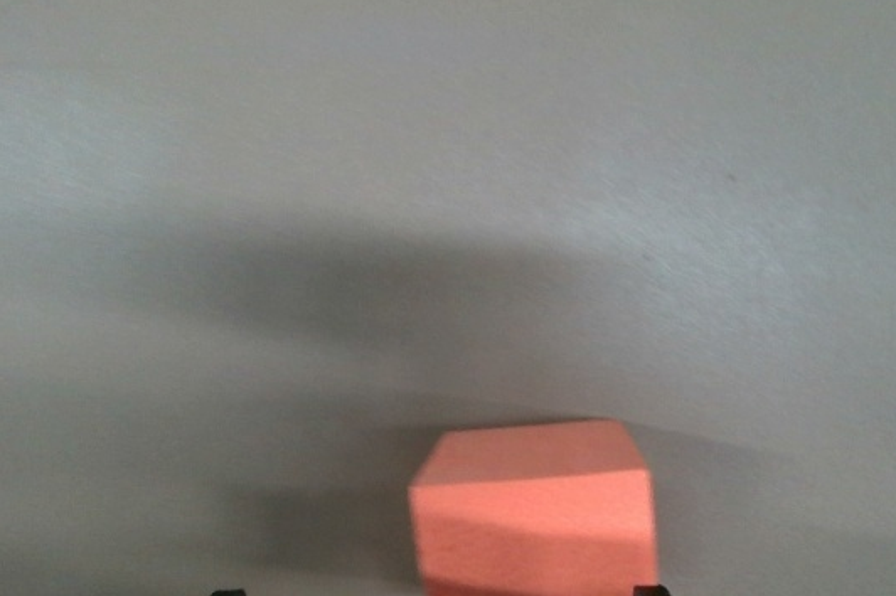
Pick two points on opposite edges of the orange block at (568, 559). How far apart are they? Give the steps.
True size ≈ 5.9 cm
Endpoints: (421, 571), (656, 552)
Size in the image = √((656 − 421)² + (571 − 552)²) = 236 px
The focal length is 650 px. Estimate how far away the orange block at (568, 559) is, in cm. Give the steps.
Depth = focal length × true size ÷ size in the image = 650 × 5.9 ÷ 236 = 16.3 cm
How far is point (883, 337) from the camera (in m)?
0.207
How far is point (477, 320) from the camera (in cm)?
21.7
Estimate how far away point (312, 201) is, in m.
0.216
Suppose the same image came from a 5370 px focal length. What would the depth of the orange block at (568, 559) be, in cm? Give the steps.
Depth = focal length × true size ÷ size in the image = 5370 × 5.9 ÷ 236 = 134.3 cm
